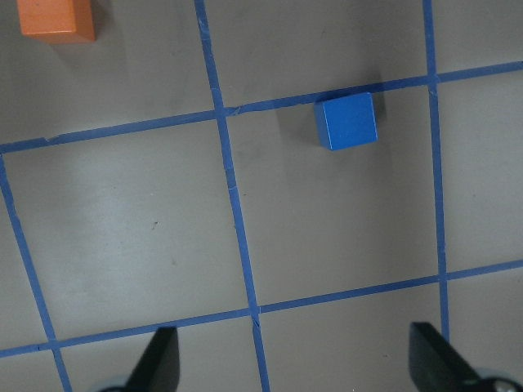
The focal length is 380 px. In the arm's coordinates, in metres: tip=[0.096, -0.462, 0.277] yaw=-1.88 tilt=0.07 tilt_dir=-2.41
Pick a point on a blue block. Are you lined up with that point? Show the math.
Blue block: pixel (346, 120)
Going straight down, the gripper lands at: (260, 210)
Error right in the picture ≈ 0.085 m
Error up in the picture ≈ 0.099 m
Picture right, in the arm's axes = (cos(yaw), sin(yaw)) = (cos(-1.88), sin(-1.88)) = (-0.304, -0.953)
Picture up, in the arm's axes = (-sin(yaw), cos(yaw)) = (0.953, -0.304)
Move = error right × picture right + error up × picture up = 0.085 × (-0.304, -0.953) + 0.099 × (0.953, -0.304) = (0.069, -0.111) m
Goal = tip + move = (0.096, -0.462) + (0.069, -0.111) = (0.165, -0.573) m
Distance to move = √(0.069² + (-0.111)²) = 0.131 m
Lined up (within 0.02 m)? 0.131 ≥ 0.02, so no
